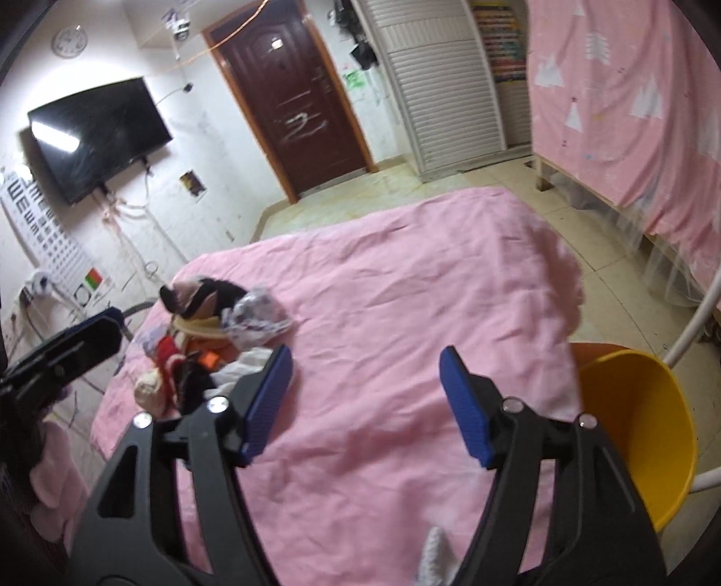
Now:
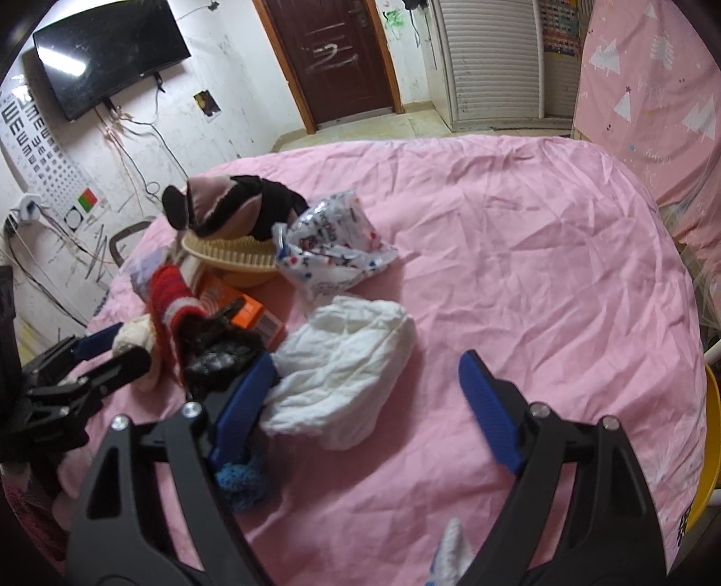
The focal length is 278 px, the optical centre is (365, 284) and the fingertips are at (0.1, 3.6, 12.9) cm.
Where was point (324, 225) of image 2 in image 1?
[249, 307]
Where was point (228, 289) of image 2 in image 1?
[205, 350]
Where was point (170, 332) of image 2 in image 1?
[170, 374]
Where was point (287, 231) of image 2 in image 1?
[230, 312]
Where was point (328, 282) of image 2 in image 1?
[249, 340]
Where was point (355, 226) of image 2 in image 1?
[267, 306]
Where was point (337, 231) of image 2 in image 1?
[255, 311]
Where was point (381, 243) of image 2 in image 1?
[286, 314]
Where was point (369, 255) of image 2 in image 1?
[275, 323]
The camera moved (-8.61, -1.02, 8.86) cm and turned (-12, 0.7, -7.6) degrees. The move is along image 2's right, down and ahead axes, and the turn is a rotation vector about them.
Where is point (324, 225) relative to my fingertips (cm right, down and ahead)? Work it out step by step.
Same point in image 1: (249, 307)
Lens distortion: too large to triangulate
Depth ≈ 14.2 cm
Right of the camera = (x - centre x) × depth / focal length = (324 - 365) × 14.2 / 278 = -2.1 cm
Down from the camera = (y - centre y) × depth / focal length = (225 - 284) × 14.2 / 278 = -3.0 cm
From the fingertips = (right, down, depth) - fingertips = (-2.1, -3.0, 14.2) - (0.1, 3.6, 12.9) = (-2.2, -6.6, 1.3) cm
If I closed now, would that point be between the fingertips? no
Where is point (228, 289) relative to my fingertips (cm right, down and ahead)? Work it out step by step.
Same point in image 1: (205, 350)
Lens distortion: too large to triangulate
Depth ≈ 15.1 cm
Right of the camera ≈ -8.1 cm
Down from the camera ≈ 0.3 cm
From the fingertips = (right, down, depth) - fingertips = (-8.1, 0.3, 15.1) - (0.1, 3.6, 12.9) = (-8.2, -3.3, 2.2) cm
If I closed now, would that point be between the fingertips? no
